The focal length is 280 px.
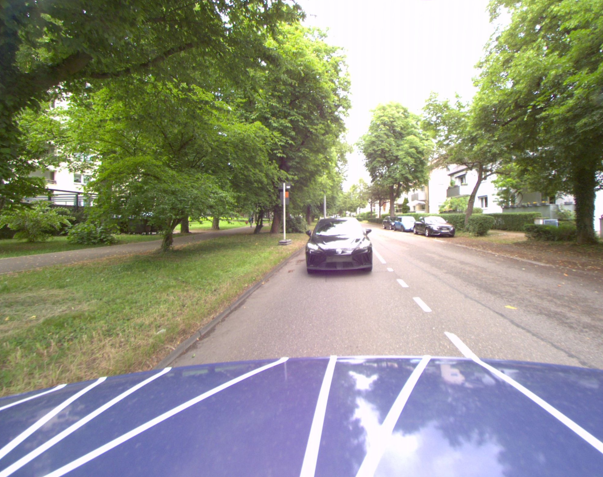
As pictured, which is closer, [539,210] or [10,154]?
[10,154]

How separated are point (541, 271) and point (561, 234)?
5708 millimetres

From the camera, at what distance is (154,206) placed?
7041 mm

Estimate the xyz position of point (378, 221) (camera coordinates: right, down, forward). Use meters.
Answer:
(13.94, -3.11, 47.85)

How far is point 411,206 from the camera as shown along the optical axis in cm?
4938

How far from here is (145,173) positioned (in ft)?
25.3

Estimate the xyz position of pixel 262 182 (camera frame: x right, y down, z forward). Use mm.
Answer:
(-1485, -2257, 11267)

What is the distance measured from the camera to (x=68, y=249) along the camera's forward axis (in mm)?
13208

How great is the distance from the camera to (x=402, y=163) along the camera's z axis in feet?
101

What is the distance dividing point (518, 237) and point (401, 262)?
1164 centimetres

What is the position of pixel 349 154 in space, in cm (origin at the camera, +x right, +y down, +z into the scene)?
(940, -1595, 5086)

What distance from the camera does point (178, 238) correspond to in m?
18.7

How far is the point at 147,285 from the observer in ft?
21.0

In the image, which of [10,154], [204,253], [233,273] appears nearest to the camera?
[10,154]

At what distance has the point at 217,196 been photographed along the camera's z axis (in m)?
8.34

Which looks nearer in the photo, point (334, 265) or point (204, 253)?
point (334, 265)

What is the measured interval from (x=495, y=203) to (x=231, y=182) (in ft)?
74.0

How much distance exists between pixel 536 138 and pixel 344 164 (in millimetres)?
38424

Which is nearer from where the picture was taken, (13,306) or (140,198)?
(13,306)

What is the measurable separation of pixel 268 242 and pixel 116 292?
983cm

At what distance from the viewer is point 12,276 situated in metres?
7.66

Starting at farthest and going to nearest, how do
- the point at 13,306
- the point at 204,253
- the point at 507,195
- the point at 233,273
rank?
the point at 507,195
the point at 204,253
the point at 233,273
the point at 13,306

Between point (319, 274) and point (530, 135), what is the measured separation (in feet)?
35.9
